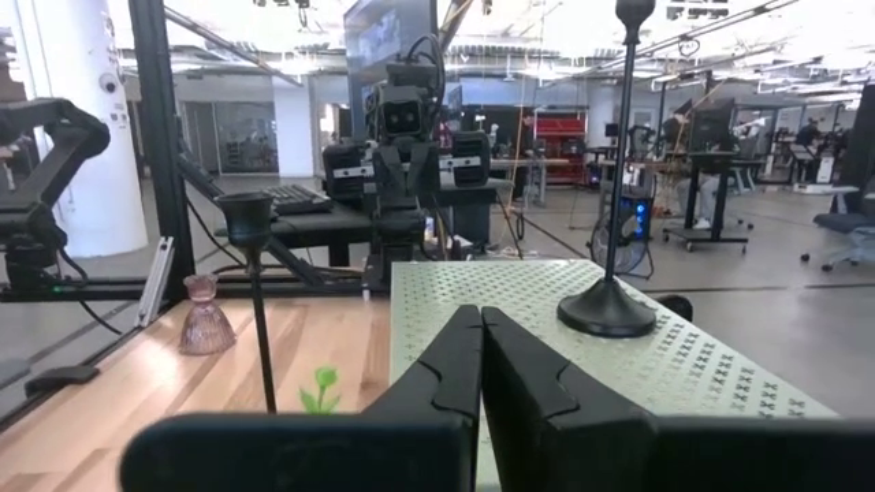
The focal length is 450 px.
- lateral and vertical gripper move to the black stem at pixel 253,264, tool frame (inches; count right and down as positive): -4.6, 1.6
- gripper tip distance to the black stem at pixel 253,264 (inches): 7.4
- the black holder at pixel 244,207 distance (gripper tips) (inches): 7.2
